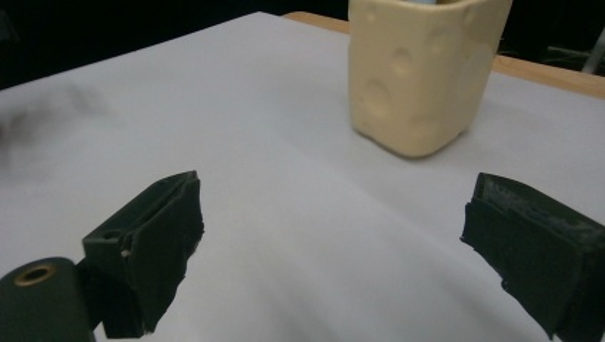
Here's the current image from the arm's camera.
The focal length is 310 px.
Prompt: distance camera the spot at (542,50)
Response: 153.0 centimeters.

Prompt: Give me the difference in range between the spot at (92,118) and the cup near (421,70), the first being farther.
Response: 15.5 centimeters.

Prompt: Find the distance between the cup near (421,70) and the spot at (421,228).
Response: 9.8 centimeters.

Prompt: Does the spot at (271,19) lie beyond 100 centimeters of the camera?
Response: No.

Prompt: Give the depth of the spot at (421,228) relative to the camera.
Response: 19.3 centimeters.

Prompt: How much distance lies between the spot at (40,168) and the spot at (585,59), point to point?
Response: 218.5 centimeters.

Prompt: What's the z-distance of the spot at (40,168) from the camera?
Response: 28.2 centimeters.

